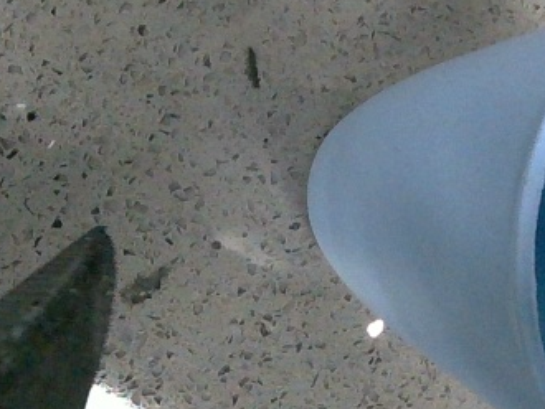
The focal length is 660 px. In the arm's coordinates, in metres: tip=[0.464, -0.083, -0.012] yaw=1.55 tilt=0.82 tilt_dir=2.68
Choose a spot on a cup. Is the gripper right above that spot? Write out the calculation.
Cup: pixel (492, 225)
Going straight down, the gripper lands at: (375, 254)
Gap right in the picture ~ 0.004 m
Gap up in the picture ~ 0.004 m
Picture right, in the arm's axes = (cos(yaw), sin(yaw)) = (cos(1.55), sin(1.55)) = (0.021, 1.000)
Picture up, in the arm's axes = (-sin(yaw), cos(yaw)) = (-1.000, 0.021)
Move = gap right * picture right + gap up * picture up = 0.004 * (0.021, 1.000) + 0.004 * (-1.000, 0.021) = (-0.004, 0.004) m
Goal = tip + move = (0.464, -0.083) + (-0.004, 0.004) = (0.460, -0.079) m
Length of the move = sqrt((-0.004)**2 + 0.004**2) = 0.006 m
Lined up (within 0.02 m)? 0.006 < 0.02, so yes
